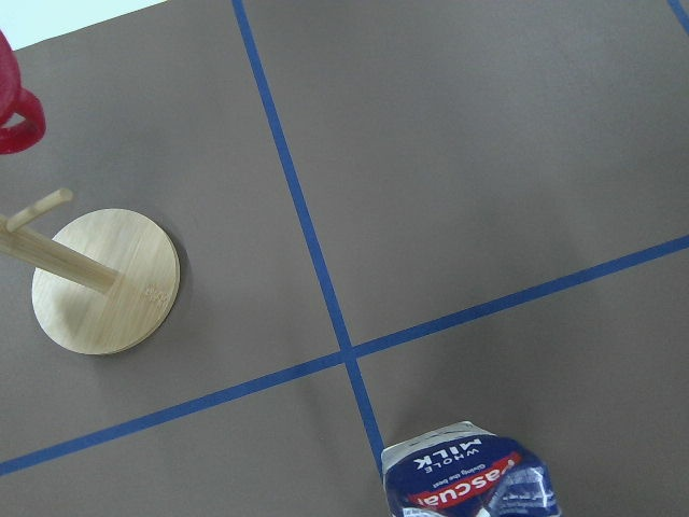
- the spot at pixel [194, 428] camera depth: 16.2 in.
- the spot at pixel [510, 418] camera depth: 15.7 in.
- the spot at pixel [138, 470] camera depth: 16.0 in.
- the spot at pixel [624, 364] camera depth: 15.8 in.
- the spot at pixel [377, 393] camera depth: 16.1 in.
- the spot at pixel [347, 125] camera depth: 18.7 in.
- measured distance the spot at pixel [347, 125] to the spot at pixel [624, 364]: 12.4 in.
